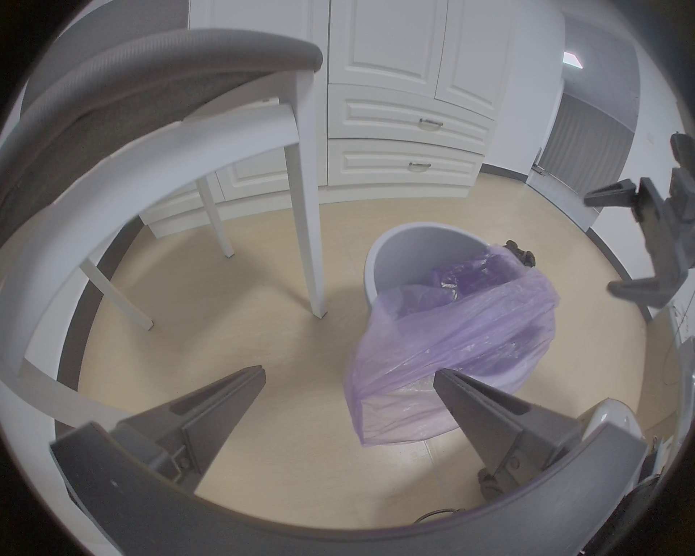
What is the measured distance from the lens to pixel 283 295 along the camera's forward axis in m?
0.458

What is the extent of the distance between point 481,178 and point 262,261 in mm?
1724

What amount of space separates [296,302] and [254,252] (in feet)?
0.811

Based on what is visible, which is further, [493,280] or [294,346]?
[294,346]

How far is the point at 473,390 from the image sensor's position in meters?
0.061

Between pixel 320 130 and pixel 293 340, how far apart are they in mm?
640

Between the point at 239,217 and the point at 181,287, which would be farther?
the point at 239,217

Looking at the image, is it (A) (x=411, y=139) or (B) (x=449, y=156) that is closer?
(A) (x=411, y=139)

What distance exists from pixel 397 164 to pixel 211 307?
2.689 feet

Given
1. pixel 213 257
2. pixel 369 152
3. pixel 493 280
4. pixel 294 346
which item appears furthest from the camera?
pixel 369 152

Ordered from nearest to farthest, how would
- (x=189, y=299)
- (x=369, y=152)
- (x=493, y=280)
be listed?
(x=493, y=280) < (x=189, y=299) < (x=369, y=152)

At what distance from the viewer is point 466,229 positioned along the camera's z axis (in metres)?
0.697

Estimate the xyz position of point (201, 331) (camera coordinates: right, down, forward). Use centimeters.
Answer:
(-35.6, 12.8, 37.6)

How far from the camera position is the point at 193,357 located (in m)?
0.334

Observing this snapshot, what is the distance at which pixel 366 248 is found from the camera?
58.7 cm

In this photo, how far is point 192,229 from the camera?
63.2 centimetres

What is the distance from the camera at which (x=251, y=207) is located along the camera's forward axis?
667 millimetres

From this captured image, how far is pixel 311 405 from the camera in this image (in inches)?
11.90

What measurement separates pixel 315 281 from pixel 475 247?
264 mm

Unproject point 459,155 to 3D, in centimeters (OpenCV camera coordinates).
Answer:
(51.6, -56.6, 68.5)

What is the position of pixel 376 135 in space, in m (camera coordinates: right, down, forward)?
(0.104, -0.514, 0.565)

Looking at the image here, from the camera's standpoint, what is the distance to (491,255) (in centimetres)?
23.1

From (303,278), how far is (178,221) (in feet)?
2.057
